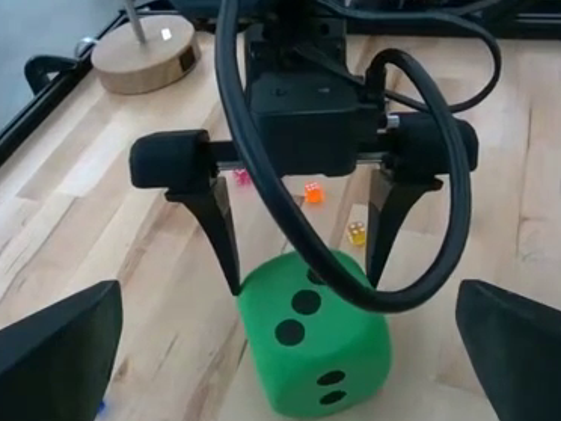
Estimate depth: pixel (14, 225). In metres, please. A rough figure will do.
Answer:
0.48 metres.
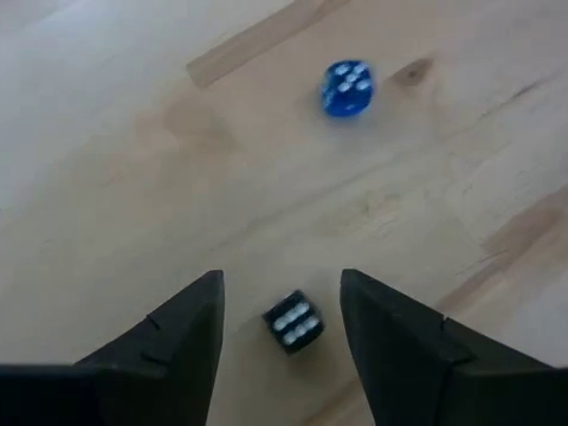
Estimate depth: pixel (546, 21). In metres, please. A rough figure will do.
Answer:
0.15 metres.
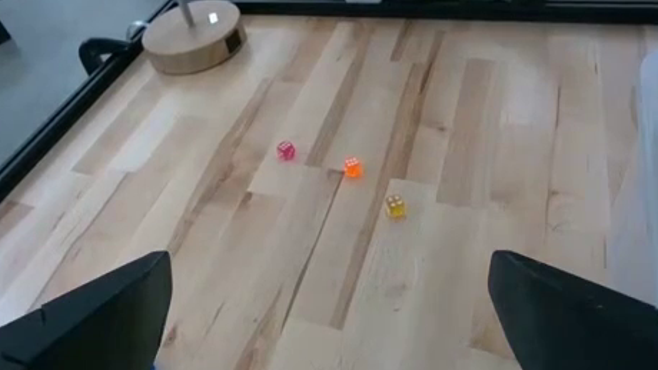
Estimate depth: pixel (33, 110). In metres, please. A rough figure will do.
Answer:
2.25 metres.
